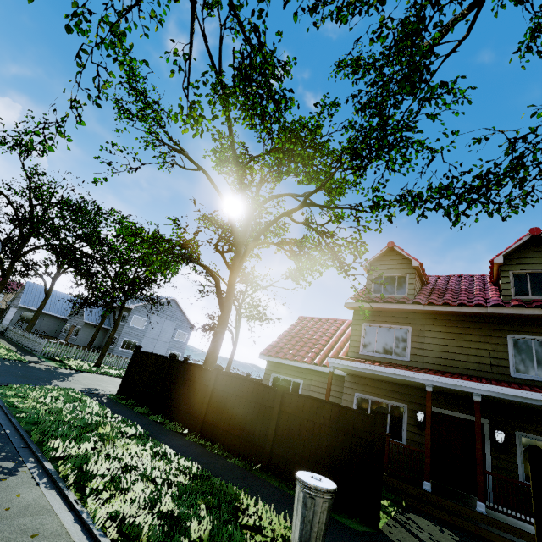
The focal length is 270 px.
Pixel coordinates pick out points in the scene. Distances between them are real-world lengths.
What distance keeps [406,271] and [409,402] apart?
5.46m

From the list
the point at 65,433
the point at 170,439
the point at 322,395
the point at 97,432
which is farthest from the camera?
the point at 322,395

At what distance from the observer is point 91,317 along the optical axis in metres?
34.5

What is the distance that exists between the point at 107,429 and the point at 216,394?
3.22 m

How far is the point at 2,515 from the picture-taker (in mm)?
3475

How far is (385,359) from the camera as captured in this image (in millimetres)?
11234

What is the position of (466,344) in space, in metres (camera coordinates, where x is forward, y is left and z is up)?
(9.94, -7.16, -2.69)

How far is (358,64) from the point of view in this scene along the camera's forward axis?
1216 cm

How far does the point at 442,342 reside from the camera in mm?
10367

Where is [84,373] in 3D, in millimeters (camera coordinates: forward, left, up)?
(17141, 11811, -6455)

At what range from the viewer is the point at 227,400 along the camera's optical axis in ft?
29.0

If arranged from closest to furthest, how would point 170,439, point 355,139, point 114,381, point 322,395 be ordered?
1. point 170,439
2. point 355,139
3. point 322,395
4. point 114,381

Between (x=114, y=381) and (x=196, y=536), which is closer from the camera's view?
(x=196, y=536)

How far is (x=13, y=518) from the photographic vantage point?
347cm

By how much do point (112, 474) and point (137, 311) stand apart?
33314 millimetres

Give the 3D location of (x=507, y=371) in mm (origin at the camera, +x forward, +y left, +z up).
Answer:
(8992, -7854, -3330)

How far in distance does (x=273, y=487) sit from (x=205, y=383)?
4270 mm

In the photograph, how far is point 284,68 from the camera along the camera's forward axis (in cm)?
1037

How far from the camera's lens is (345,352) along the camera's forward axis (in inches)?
532

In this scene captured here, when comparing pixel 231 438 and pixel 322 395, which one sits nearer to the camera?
pixel 231 438

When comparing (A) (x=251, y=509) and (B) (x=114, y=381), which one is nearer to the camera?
(A) (x=251, y=509)

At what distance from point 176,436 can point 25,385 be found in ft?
20.3

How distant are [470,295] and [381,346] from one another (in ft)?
13.5
